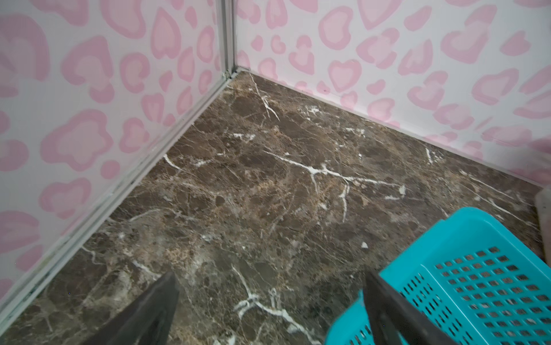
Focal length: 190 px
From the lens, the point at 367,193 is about 0.353 meters away.
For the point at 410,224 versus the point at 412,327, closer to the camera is the point at 412,327.
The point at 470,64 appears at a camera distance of 0.353 meters.
